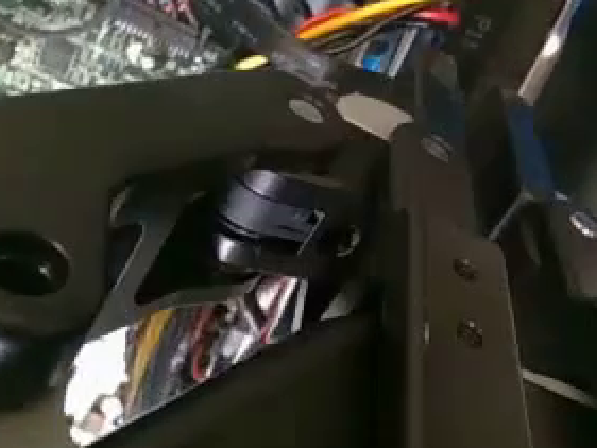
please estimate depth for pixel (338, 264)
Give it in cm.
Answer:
Around 11.1 cm.
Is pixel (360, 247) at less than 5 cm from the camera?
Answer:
No.
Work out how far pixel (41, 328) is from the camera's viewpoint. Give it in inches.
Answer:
Around 2.7 in.
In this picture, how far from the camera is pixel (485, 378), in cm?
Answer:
Around 7.7 cm.
